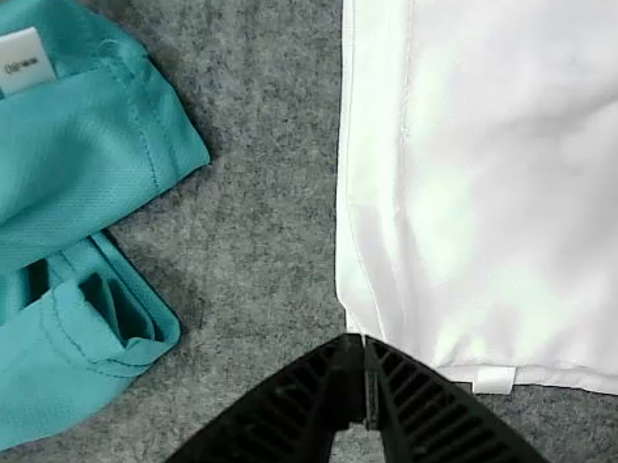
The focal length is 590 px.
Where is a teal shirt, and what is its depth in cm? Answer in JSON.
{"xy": [73, 143], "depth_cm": 17.8}
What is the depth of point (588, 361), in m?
0.208
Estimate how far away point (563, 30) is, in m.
0.196
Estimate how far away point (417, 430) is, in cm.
9.9
